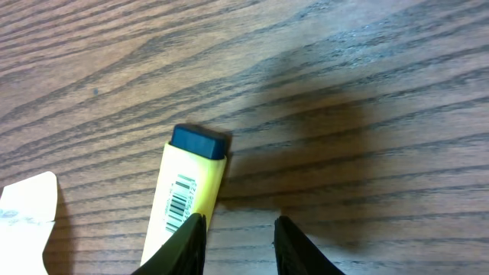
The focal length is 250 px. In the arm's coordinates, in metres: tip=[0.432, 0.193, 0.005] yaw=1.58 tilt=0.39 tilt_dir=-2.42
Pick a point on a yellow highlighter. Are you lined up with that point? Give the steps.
Yellow highlighter: at (194, 151)
Going straight down, the gripper lands at: (249, 214)
Offset right in the picture ≈ -0.021 m
Offset up in the picture ≈ 0.027 m
Picture right, in the arm's axes = (cos(yaw), sin(yaw)) = (cos(1.58), sin(1.58)) = (-0.009, 1.000)
Picture up, in the arm's axes = (-sin(yaw), cos(yaw)) = (-1.000, -0.009)
Move = offset right × picture right + offset up × picture up = -0.021 × (-0.009, 1.000) + 0.027 × (-1.000, -0.009) = (-0.027, -0.021) m
Goal = tip + move = (0.432, 0.193) + (-0.027, -0.021) = (0.405, 0.172) m
Distance to move = √((-0.027)² + (-0.021)²) = 0.034 m
Lined up (within 0.02 m)? 0.034 ≥ 0.02, so no
